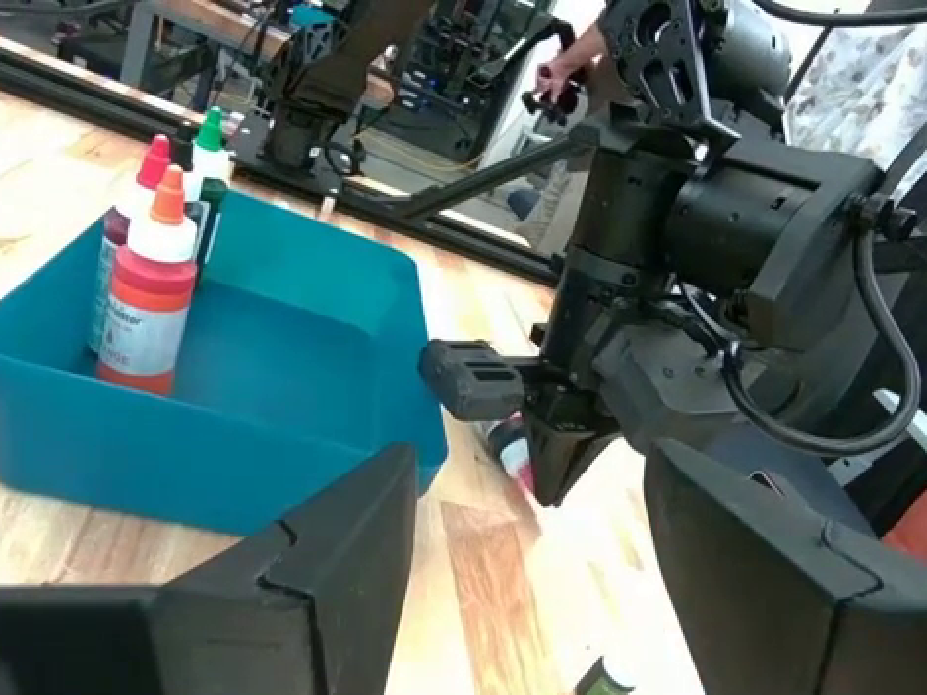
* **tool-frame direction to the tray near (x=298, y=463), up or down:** Down.
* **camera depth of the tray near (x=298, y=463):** 258 millimeters.
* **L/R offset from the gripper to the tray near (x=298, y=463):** Left: 84 millimeters.
